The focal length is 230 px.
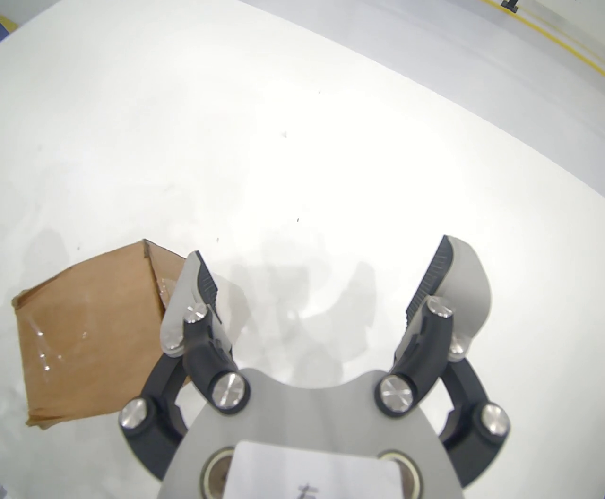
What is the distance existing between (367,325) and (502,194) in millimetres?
218

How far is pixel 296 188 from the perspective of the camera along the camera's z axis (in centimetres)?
23.6

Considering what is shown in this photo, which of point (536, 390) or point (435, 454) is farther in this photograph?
point (536, 390)

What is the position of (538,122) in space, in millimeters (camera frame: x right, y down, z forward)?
(1317, -626, 1227)

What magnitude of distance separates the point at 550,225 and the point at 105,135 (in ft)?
1.689

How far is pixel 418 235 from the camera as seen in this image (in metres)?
0.228

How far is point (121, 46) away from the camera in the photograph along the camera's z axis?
0.293 m

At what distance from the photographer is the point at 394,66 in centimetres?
130.0

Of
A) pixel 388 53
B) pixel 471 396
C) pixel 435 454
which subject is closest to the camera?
pixel 435 454

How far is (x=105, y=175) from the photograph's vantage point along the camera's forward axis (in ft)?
0.733

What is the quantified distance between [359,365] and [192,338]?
0.156 meters

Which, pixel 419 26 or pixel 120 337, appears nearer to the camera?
pixel 120 337

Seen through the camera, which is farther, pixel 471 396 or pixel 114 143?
pixel 114 143

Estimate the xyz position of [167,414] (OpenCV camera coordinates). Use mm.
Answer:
(-43, 56, 64)

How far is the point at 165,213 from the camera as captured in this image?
215mm

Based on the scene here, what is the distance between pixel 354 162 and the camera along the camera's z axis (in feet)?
0.830

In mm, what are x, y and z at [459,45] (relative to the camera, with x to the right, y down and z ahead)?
(990, -1224, 1424)

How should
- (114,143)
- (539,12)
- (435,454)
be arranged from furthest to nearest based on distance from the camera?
1. (539,12)
2. (114,143)
3. (435,454)

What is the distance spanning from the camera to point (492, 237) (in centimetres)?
23.4

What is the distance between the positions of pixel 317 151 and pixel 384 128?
0.299 ft

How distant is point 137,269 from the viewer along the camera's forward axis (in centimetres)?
11.2

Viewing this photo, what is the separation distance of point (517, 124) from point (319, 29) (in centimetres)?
129.5

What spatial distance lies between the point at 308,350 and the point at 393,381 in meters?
0.142
